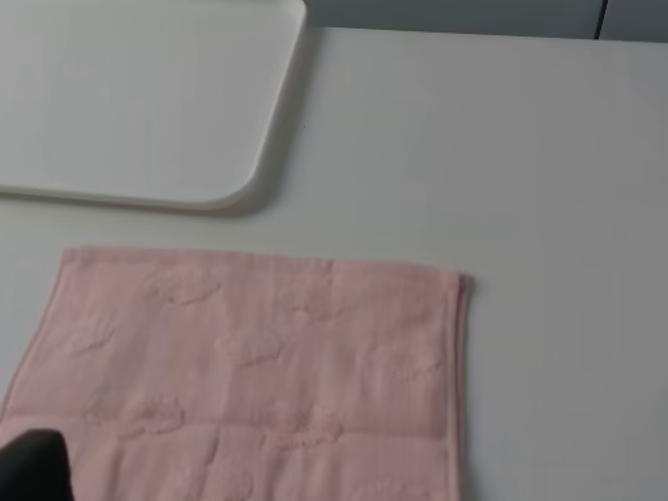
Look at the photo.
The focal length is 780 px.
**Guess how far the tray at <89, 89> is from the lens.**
58.2cm

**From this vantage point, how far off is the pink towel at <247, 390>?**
41.2cm

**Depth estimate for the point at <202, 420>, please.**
40.1cm

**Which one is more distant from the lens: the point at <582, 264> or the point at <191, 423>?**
the point at <582, 264>

